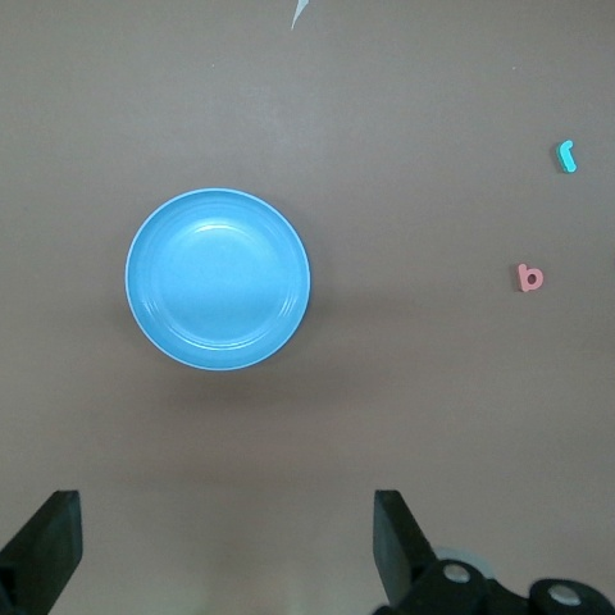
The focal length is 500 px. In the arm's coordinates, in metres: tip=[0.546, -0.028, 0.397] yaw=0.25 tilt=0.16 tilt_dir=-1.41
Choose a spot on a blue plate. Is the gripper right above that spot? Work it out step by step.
Blue plate: pixel (218, 269)
Going straight down, the gripper lands at: (255, 280)
Offset right in the image ≈ -0.040 m
Offset up in the image ≈ 0.012 m
Image right, in the arm's axes = (cos(yaw), sin(yaw)) = (cos(0.25), sin(0.25)) = (0.969, 0.247)
Image up, in the arm's axes = (-sin(yaw), cos(yaw)) = (-0.247, 0.969)
Move = offset right × image right + offset up × image up = -0.040 × (0.969, 0.247) + 0.012 × (-0.247, 0.969) = (-0.042, 0.002) m
Goal = tip + move = (0.546, -0.028) + (-0.042, 0.002) = (0.504, -0.026) m
Distance to move = √((-0.042)² + 0.002²) = 0.042 m
Lined up (within 0.02 m)? 0.042 ≥ 0.02, so no
